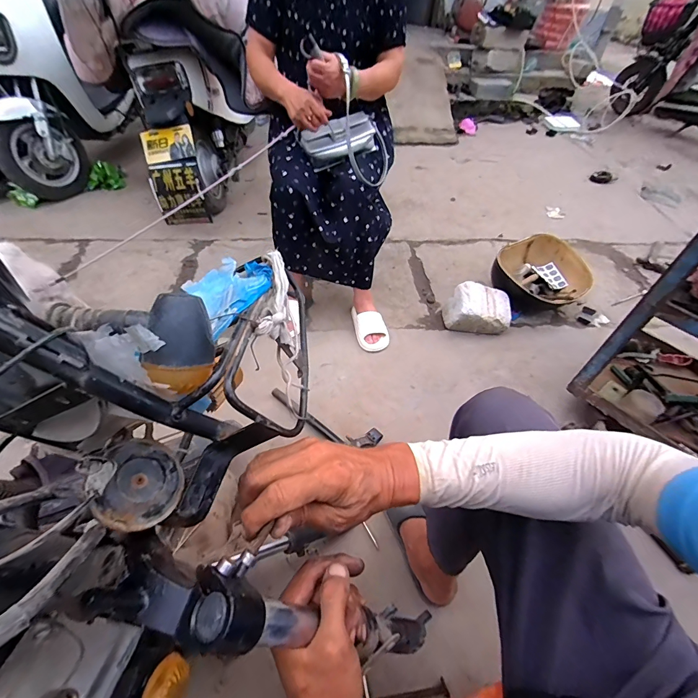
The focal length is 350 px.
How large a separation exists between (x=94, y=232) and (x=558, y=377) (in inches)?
81.30

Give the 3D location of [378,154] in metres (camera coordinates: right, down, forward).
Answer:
(0.091, -0.598, 1.088)

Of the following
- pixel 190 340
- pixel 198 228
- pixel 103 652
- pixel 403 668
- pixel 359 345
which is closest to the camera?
pixel 190 340

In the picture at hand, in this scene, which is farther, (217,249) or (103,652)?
(217,249)

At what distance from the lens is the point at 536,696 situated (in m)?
0.372

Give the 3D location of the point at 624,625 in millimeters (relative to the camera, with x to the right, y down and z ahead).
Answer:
(287, 287, 368)

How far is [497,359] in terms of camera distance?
3.981 ft

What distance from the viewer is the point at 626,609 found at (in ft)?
1.221

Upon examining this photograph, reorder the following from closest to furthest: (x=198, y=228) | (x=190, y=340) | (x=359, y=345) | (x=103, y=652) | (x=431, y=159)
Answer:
1. (x=190, y=340)
2. (x=103, y=652)
3. (x=359, y=345)
4. (x=198, y=228)
5. (x=431, y=159)

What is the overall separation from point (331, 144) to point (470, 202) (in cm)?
134.4

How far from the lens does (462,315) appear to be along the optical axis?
1246 mm

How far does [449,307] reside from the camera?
1336 millimetres

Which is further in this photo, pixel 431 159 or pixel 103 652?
pixel 431 159

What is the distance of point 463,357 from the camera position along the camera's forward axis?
1.228 m

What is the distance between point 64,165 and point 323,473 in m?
2.315

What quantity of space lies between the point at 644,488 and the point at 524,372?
942mm

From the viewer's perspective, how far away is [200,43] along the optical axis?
53.49 inches

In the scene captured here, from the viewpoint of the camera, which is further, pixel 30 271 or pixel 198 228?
pixel 198 228

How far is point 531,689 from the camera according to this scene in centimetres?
38.1

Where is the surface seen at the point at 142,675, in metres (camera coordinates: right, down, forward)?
(-0.192, 0.303, 0.328)

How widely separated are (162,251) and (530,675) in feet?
5.953

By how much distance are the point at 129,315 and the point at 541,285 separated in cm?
151.5

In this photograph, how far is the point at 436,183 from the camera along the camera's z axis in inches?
88.32
